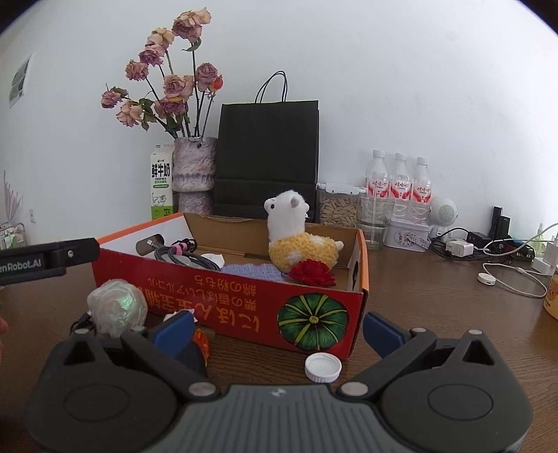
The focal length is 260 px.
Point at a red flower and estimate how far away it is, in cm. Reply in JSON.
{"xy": [312, 274], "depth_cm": 33.2}
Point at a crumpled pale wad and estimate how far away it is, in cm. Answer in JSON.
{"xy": [117, 308], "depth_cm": 19.8}
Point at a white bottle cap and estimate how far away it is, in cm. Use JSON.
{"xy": [323, 367], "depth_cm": 19.6}
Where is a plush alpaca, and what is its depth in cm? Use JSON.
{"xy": [300, 237], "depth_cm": 38.0}
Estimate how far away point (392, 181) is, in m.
0.607
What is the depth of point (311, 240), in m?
0.381
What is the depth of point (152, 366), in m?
0.063
